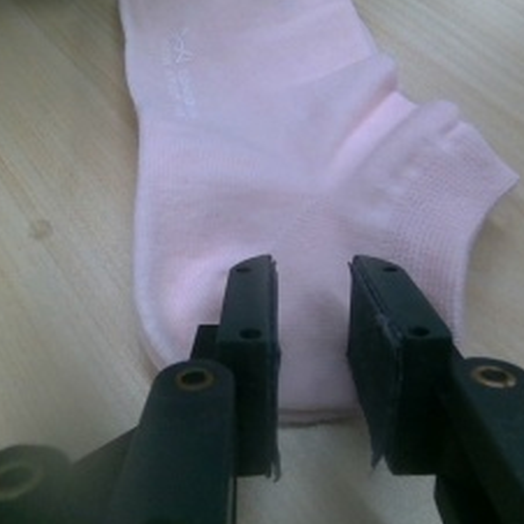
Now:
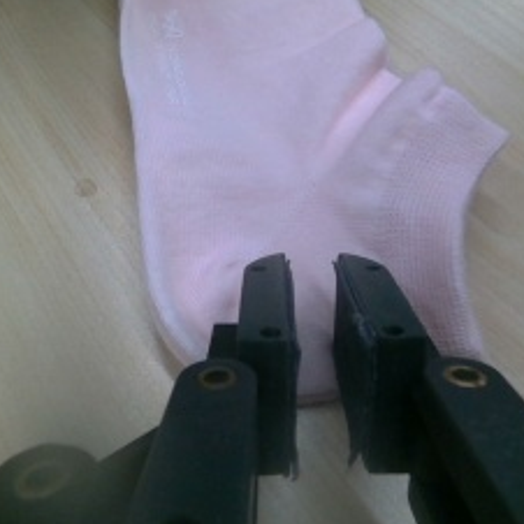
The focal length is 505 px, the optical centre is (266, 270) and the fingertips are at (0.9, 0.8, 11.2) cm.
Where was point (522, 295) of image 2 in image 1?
[494, 333]
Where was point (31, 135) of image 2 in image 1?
out of view
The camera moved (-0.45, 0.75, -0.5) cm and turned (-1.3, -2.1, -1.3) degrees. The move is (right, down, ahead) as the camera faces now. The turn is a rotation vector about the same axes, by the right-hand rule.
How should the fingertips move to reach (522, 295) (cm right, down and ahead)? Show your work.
Same point in image 1: (494, 333)
Lens distortion: small
Without the rotation = (494, 333) rotated by (1.3, 2.1, 1.3) degrees = (515, 328)
Parallax in y = 328 - 295 = 33 px
Pixels from centre = 328 - 270 = 58 px
Depth = (focal length × move down - pixels from centre × move ahead) / parallax = (505 × 0.75 - 58 × (-0.5)) / 33 = (378.75 - (-29)) / 33 = 407.75 / 33 = 12.4 cm
Right of the camera = (x - centre x) × depth / focal length = (522 - 266) × 12.4 / 505 = 6.3 cm
Down from the camera = (y - centre y) × depth / focal length = (295 - 270) × 12.4 / 505 = 0.6 cm
From the fingertips = (right, down, depth) - fingertips = (6.3, 0.6, 12.4) - (0.9, 0.8, 11.2) = (5.4, -0.2, 1.2) cm
Between the fingers? no
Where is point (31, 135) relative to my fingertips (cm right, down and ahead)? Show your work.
Same point in image 1: out of view, so can't triangulate
Estimated depth ≈ 14.6 cm
Right of the camera = (x - centre x) × depth / focal length = (31 - 266) × 14.6 / 505 = -6.8 cm
Down from the camera = (y - centre y) × depth / focal length = (135 - 270) × 14.6 / 505 = -3.9 cm
From the fingertips = (right, down, depth) - fingertips = (-6.8, -3.9, 14.6) - (0.9, 0.8, 11.2) = (-7.7, -4.7, 3.4) cm
Between the fingers? no
